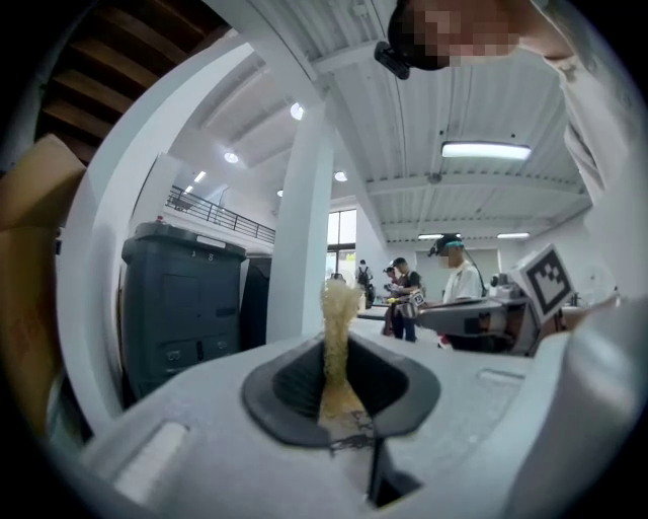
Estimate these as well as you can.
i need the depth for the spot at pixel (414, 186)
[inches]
84.9
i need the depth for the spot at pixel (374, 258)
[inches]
223.0
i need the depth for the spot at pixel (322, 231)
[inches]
34.4
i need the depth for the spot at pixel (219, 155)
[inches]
163.7
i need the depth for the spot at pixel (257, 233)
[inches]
236.5
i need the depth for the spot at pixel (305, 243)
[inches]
29.1
